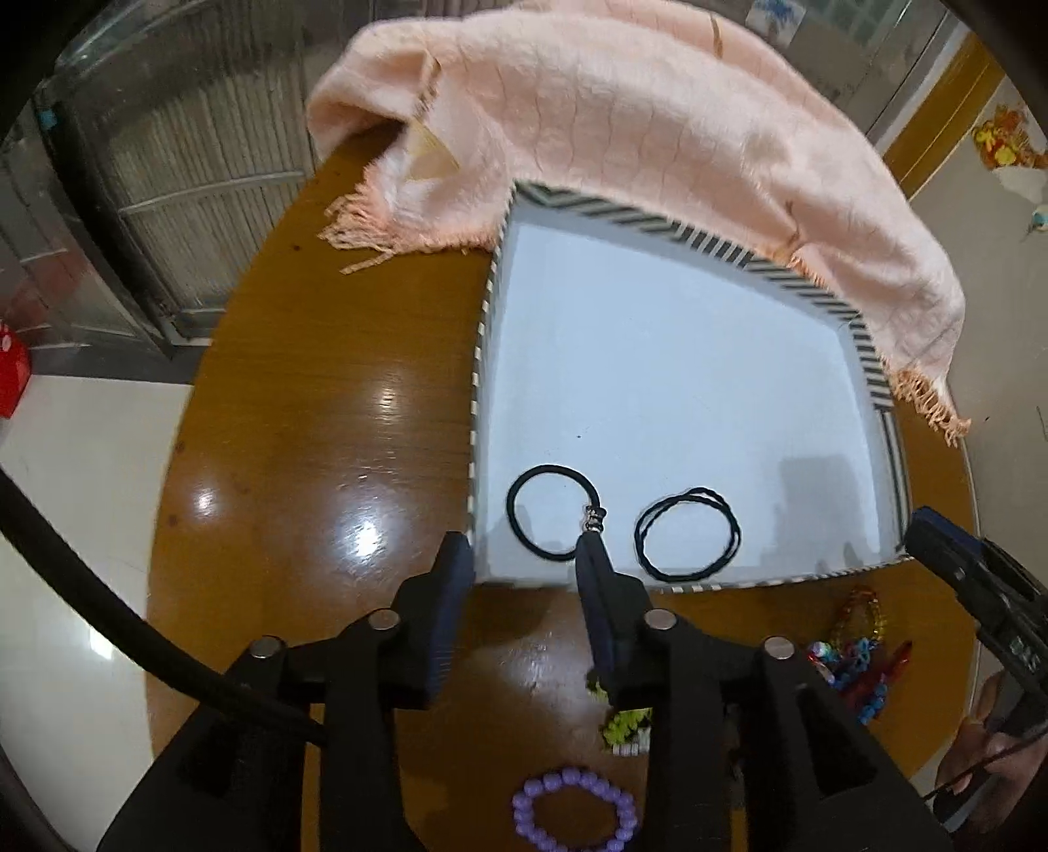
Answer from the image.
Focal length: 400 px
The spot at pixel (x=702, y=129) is 9 centimetres above the table.
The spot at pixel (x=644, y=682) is 11 centimetres above the table.
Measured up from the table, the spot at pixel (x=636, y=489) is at 0 centimetres.
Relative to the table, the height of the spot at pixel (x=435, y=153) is 5 centimetres.
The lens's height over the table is 19 centimetres.
